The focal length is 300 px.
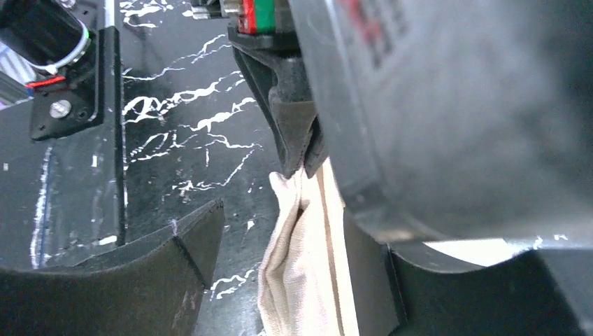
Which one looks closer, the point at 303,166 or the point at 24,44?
the point at 303,166

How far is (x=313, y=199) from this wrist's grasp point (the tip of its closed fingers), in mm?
41

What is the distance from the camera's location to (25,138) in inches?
11.20

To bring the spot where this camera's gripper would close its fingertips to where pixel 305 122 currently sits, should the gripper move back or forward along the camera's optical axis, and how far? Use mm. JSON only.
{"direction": "back", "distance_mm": 35}

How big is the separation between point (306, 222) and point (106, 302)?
12.6 centimetres

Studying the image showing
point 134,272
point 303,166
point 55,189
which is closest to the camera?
point 134,272

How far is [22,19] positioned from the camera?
252 millimetres

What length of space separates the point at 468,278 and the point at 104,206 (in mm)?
271

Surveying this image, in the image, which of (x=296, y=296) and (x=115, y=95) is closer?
(x=296, y=296)

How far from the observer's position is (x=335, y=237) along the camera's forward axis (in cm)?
19.7

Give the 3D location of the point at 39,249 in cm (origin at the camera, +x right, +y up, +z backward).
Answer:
(-20.4, -6.2, -23.8)

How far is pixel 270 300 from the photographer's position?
184 millimetres

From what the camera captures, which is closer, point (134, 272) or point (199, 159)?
point (134, 272)

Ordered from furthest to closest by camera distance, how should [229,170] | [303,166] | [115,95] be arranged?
1. [115,95]
2. [229,170]
3. [303,166]

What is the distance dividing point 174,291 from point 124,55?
0.30 m

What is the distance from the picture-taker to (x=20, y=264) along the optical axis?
0.23m

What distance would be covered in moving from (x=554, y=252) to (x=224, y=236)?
20.5 centimetres

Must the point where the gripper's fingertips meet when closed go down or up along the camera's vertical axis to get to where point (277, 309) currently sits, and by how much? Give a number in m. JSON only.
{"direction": "down", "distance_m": 0.065}

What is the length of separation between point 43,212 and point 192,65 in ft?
0.59

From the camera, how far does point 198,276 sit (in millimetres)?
109

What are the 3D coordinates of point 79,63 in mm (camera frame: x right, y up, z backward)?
(-217, 107, -299)

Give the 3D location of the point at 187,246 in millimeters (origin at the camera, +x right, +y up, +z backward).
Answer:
(-35, -24, -97)

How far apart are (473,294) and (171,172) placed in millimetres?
237

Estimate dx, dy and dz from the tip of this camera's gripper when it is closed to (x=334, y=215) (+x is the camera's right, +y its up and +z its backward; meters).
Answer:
(0.033, -0.012, -0.053)

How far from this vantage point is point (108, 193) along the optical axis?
249 mm

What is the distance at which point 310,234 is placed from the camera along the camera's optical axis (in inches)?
7.06

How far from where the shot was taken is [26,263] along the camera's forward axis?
0.769 ft
